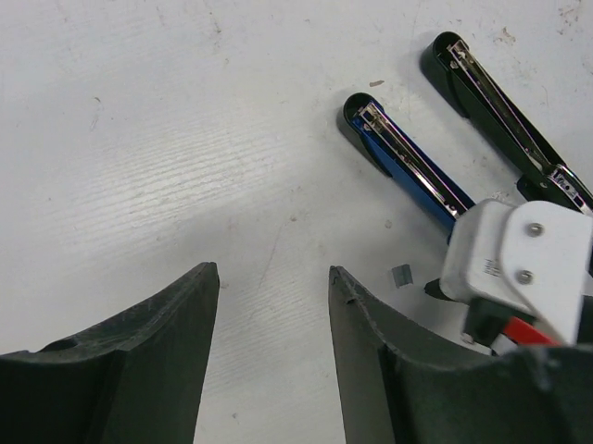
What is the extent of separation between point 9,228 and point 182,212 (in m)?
0.11

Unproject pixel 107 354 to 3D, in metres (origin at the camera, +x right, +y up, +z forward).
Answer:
(-0.030, -0.021, 0.063)

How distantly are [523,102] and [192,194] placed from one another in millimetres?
285

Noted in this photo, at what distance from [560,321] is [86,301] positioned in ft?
0.89

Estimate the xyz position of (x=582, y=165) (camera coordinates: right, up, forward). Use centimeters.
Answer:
(25.4, 5.1, 36.0)

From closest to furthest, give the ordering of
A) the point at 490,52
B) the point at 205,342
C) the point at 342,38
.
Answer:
the point at 205,342 → the point at 342,38 → the point at 490,52

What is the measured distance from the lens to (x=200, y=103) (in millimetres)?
283

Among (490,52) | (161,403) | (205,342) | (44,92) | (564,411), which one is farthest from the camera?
(490,52)

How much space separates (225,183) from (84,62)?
4.85 inches

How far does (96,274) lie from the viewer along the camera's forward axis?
0.27 meters

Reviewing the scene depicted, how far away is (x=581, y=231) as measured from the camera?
157 millimetres

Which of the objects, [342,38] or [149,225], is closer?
[149,225]

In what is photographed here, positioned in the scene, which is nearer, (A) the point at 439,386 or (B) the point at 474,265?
(A) the point at 439,386

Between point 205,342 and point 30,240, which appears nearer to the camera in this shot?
point 205,342

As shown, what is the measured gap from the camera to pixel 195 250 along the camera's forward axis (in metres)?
0.28

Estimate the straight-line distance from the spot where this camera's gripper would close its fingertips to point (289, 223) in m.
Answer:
0.15

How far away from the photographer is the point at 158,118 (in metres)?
0.28

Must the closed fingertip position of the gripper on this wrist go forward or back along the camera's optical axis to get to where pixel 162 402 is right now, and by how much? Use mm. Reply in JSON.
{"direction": "back", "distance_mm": 66}

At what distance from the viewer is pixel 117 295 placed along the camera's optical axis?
27.4 cm

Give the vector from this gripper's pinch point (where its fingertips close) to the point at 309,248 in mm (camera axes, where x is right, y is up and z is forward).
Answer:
(18, -1, 156)

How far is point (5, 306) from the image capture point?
25.7cm

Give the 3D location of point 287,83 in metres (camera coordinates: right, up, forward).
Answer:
(-0.007, 0.102, 0.297)

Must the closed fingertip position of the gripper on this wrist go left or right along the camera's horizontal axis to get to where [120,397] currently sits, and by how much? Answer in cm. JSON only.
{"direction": "left", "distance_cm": 1.9}

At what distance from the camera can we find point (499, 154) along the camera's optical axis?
341mm

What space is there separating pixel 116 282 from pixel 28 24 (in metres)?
0.18

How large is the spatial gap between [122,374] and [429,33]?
1.116 feet

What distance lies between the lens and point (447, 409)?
0.156 feet
